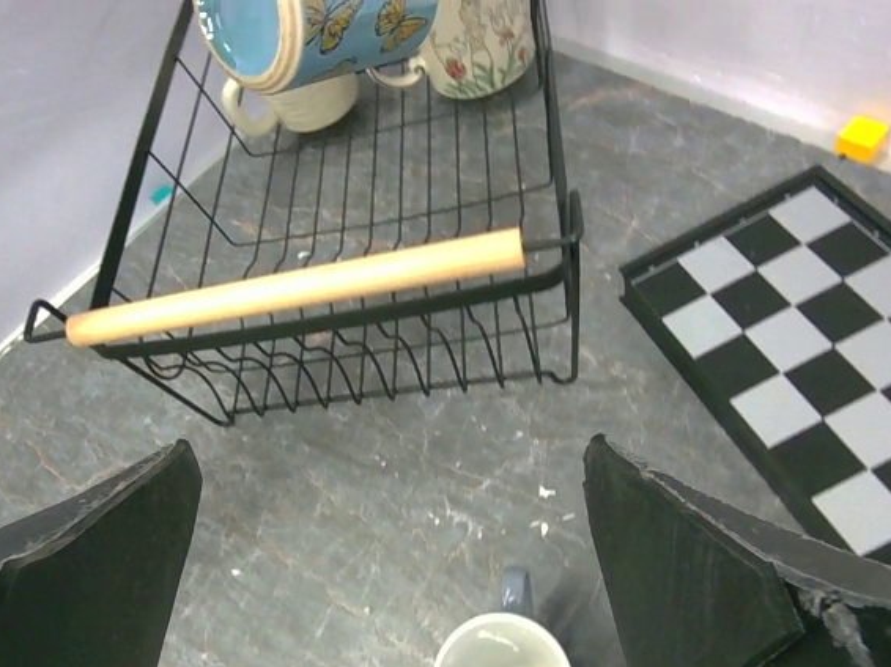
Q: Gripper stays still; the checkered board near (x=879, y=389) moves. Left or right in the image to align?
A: Left
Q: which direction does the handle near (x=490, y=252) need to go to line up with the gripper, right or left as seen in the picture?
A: Left
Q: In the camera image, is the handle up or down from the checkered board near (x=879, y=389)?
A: Up
